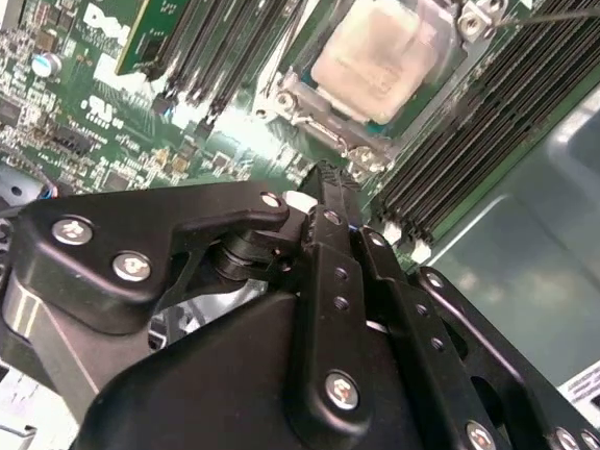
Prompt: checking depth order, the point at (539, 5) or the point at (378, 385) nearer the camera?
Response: The point at (378, 385) is in front.

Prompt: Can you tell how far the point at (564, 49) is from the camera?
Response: It's about 173 millimetres away.

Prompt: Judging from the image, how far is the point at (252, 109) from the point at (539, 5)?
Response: Somewhere around 128 millimetres.

